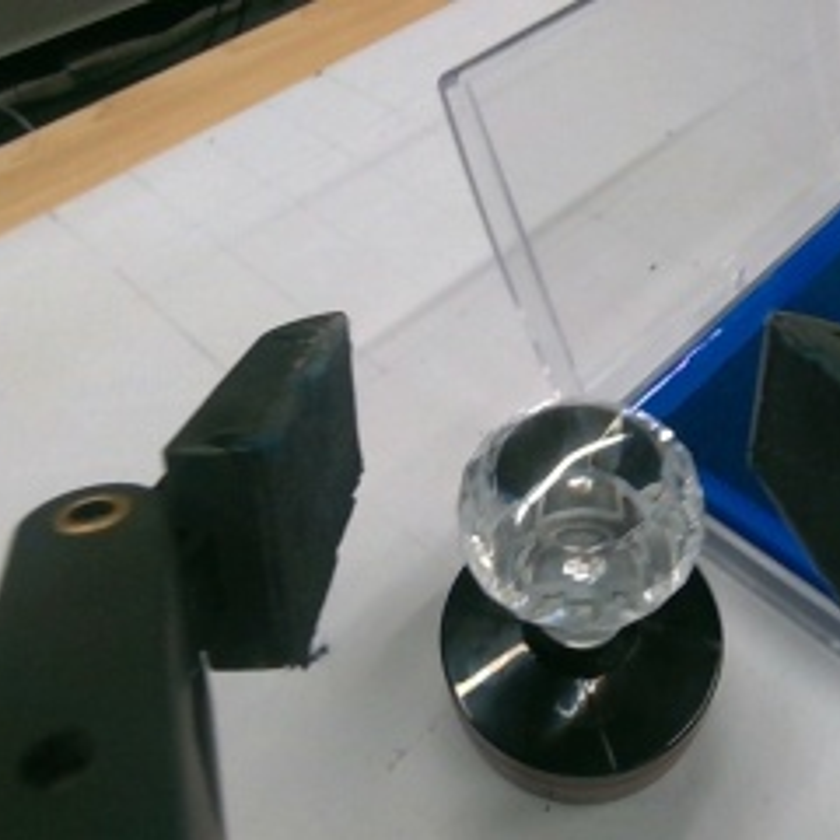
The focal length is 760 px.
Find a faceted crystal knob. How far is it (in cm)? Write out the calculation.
Position in the image: (582, 498)
Edge pixels: (479, 584), (683, 448)
Size in pixels = √((683 − 479)² + (584 − 448)²) = 245 px
Physical size ≈ 3.3 cm
Distance from the camera = focal length × physical size ÷ size in pixels = 760 × 3.3 ÷ 245 = 10.2 cm
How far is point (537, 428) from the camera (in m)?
0.10
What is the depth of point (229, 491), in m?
0.08
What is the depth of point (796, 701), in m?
0.15
